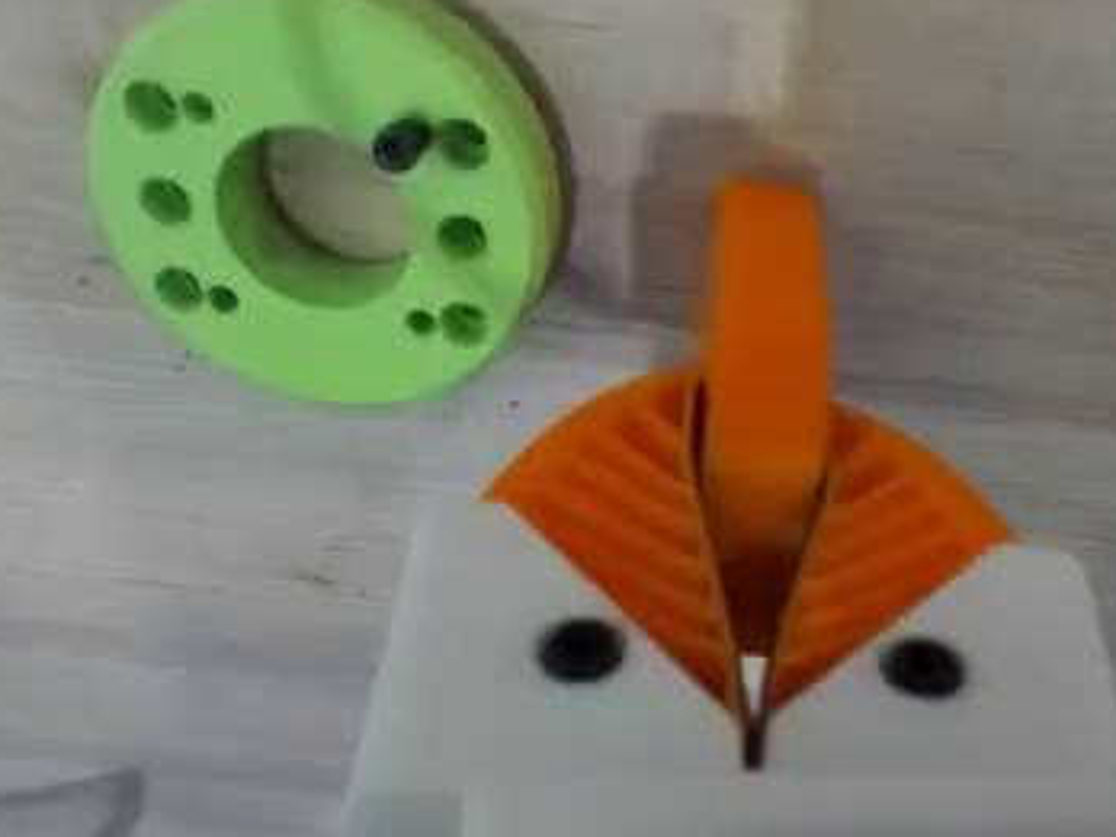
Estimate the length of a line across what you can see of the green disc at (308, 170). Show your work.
Actual span ≈ 8.6 cm
Opposite edges: (109, 71), (539, 286)
Span in the image = sqrt((539 - 109)^2 + (286 - 71)^2) = 481 px
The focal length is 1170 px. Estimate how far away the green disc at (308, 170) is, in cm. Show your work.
Distance = focal length * actual span / span in the image = 1170 * 8.6 / 481 = 20.9 cm
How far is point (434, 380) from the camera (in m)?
0.239
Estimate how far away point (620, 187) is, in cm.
23.7
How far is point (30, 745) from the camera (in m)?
0.341
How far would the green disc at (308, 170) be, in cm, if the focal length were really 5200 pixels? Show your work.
Distance = focal length * actual span / span in the image = 5200 * 8.6 / 481 = 93.0 cm
